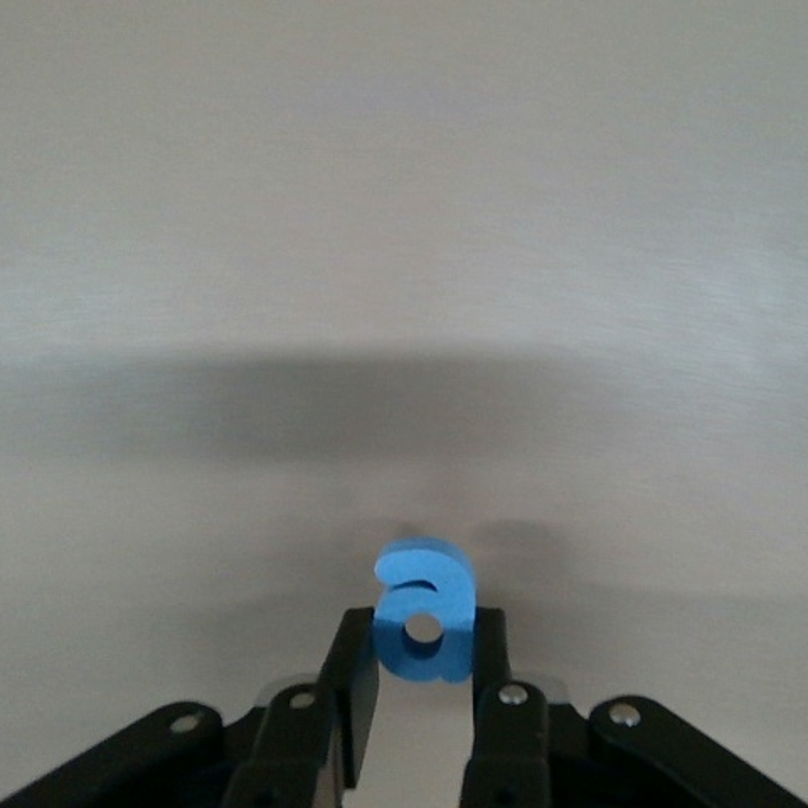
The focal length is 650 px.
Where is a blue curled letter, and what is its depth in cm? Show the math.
Location: (426, 573)
Opposite edges: (425, 537), (425, 680)
Size in pixels = 680 − 537 = 143 px
Real size ≈ 3.2 cm
Distance = focal length × real size ÷ size in pixels = 650 × 3.2 ÷ 143 = 14.5 cm
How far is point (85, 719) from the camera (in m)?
0.193
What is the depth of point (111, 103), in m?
0.179
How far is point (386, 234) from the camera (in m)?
0.176
